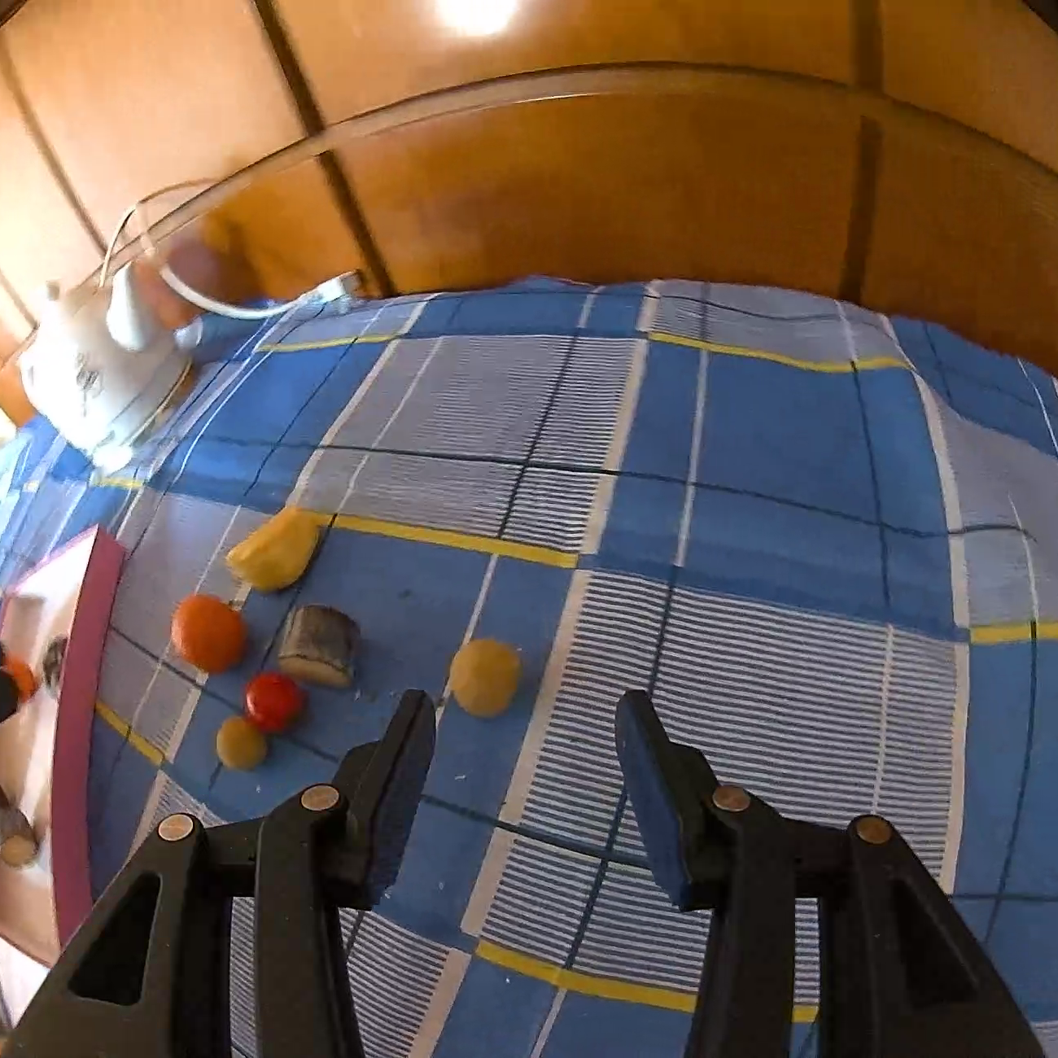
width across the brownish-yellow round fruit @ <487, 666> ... 25 mm.
